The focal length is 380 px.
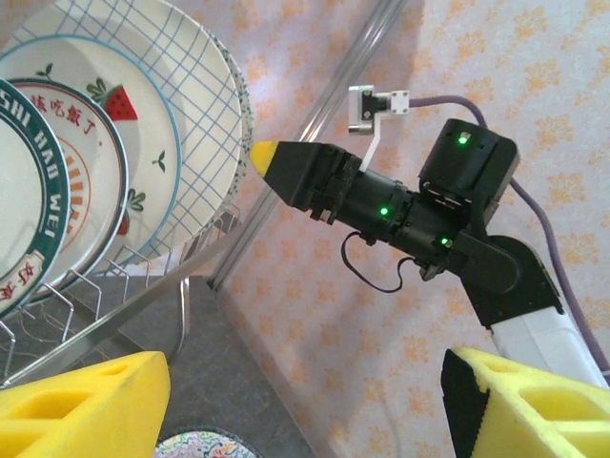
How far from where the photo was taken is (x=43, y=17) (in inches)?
13.61

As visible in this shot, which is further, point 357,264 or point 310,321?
point 310,321

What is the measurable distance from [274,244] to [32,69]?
657mm

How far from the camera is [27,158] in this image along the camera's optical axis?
0.798 ft

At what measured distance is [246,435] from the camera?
680 millimetres

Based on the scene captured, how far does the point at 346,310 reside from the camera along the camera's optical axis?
793mm

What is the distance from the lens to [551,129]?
58.6cm

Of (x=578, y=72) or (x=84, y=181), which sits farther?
(x=578, y=72)

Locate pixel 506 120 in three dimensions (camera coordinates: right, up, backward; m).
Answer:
(0.348, 0.184, -0.628)

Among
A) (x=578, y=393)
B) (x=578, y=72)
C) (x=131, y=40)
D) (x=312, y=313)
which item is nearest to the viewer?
(x=578, y=393)

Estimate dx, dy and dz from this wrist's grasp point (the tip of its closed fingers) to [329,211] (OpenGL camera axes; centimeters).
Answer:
(2.4, 5.1, -23.0)

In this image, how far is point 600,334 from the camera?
0.533m

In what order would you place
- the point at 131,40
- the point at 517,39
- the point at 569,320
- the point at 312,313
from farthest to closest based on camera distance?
the point at 312,313
the point at 517,39
the point at 131,40
the point at 569,320

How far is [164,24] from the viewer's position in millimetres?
343

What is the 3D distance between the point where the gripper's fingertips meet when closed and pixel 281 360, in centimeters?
84.3

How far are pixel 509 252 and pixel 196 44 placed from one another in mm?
322

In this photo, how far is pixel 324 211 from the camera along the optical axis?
325mm

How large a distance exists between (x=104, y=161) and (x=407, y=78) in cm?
63.8

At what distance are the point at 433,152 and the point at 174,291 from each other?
0.721 metres

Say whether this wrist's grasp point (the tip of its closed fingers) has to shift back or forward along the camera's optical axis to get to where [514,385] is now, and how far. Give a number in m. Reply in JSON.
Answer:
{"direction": "back", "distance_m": 0.024}

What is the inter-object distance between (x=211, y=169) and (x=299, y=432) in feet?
2.050

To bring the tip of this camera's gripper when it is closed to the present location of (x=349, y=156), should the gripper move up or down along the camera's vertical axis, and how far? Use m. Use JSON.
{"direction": "up", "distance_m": 0.097}

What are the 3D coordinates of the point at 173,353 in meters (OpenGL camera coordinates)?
(-0.209, -0.204, -0.617)

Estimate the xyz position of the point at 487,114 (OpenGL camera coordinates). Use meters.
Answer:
(0.326, 0.200, -0.649)

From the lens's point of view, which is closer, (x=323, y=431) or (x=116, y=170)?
(x=116, y=170)

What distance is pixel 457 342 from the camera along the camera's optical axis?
2.139 feet

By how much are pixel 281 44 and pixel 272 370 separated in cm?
71.8
